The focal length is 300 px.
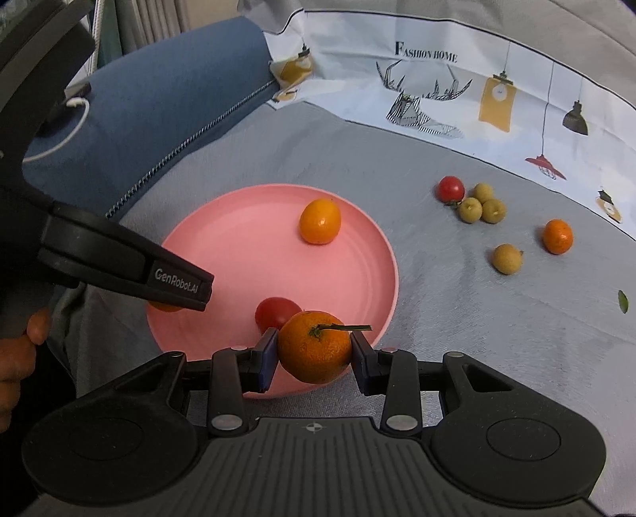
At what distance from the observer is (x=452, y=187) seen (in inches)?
11.55

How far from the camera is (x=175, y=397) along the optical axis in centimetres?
6.9

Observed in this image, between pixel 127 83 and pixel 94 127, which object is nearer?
pixel 94 127

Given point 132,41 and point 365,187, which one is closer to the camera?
point 365,187

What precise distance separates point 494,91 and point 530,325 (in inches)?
16.60

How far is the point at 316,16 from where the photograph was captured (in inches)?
16.02

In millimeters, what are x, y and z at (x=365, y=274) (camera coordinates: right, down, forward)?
(40, 6, 235)

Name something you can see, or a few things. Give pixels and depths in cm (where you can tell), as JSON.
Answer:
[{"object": "leaf", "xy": [623, 301]}, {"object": "single longan", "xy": [507, 259], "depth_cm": 23.3}, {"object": "cherry tomato", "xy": [450, 189], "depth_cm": 29.5}, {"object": "small mandarin", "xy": [557, 236], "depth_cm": 23.9}, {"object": "stemmed mandarin", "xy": [314, 346], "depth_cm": 12.3}]

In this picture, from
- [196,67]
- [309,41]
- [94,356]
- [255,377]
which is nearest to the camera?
[255,377]

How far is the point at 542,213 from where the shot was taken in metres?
0.288

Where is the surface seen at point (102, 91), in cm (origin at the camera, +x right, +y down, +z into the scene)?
(-22.9, -18.9, 21.6)

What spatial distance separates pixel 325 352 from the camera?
12.2 cm

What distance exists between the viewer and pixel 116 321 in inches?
8.40

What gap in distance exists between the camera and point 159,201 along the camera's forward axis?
278mm

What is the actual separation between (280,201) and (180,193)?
0.370 feet

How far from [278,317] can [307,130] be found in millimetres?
289

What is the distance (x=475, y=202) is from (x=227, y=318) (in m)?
0.266

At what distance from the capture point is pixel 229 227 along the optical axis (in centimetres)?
27.1
